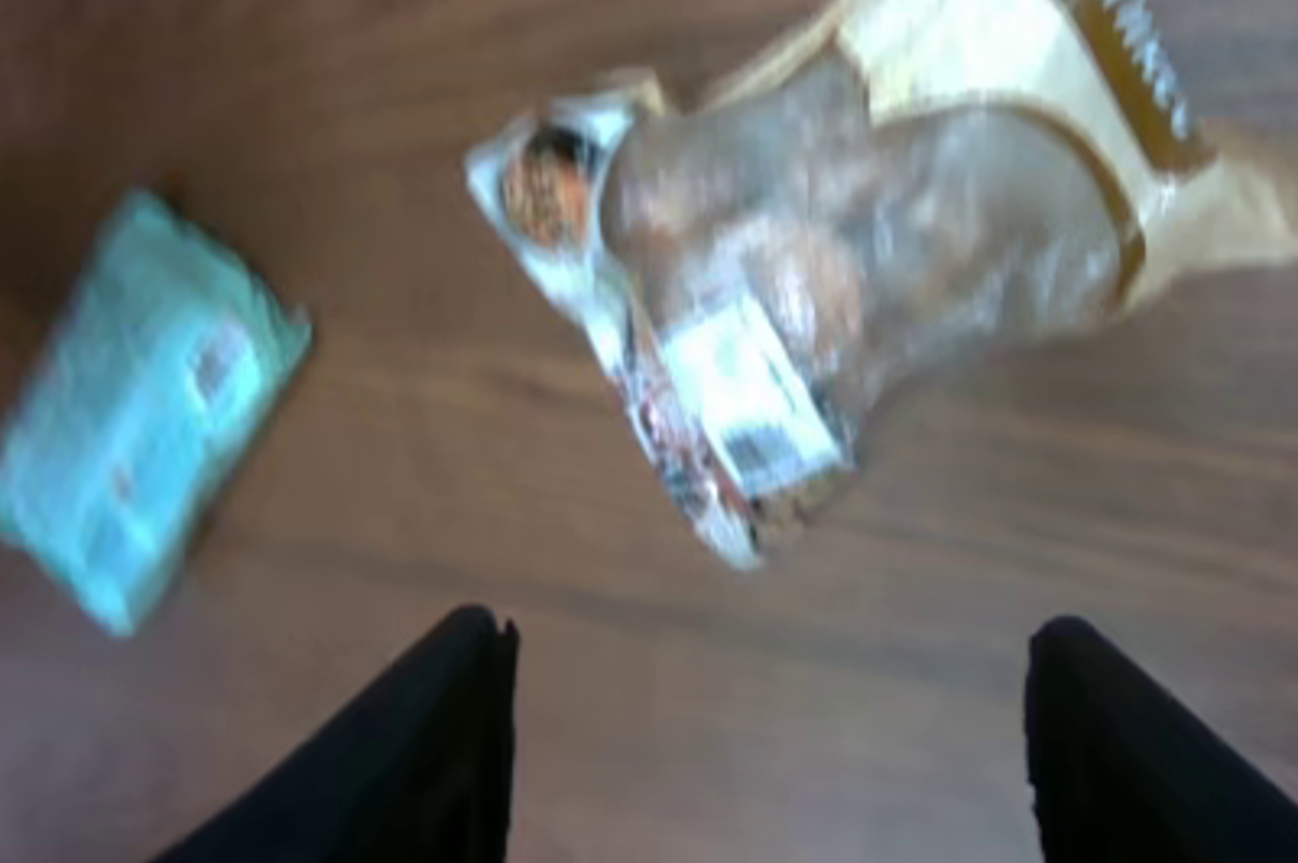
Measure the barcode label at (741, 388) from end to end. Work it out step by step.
Physical size ≈ 5.1 cm
Opposite edges: (699, 314), (793, 481)
Apparent size = sqrt((793 - 699)^2 + (481 - 314)^2) = 192 px
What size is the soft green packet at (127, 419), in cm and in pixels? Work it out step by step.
Physical size ≈ 12.8 cm
Opposite edges: (42, 564), (225, 254)
Apparent size = sqrt((225 - 42)^2 + (564 - 254)^2) = 360 px
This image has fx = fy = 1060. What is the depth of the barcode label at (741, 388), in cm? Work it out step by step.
Distance = focal length * physical size / apparent size = 1060 * 5.1 / 192 = 28.2 cm
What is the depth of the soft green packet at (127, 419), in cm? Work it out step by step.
Distance = focal length * physical size / apparent size = 1060 * 12.8 / 360 = 37.7 cm
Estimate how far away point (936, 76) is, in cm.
24.3
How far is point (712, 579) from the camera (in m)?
0.323
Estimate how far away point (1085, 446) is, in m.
0.291
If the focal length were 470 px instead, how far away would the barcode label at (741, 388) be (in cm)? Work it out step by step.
Distance = focal length * physical size / apparent size = 470 * 5.1 / 192 = 12.5 cm
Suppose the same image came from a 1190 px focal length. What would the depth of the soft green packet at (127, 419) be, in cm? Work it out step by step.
Distance = focal length * physical size / apparent size = 1190 * 12.8 / 360 = 42.3 cm
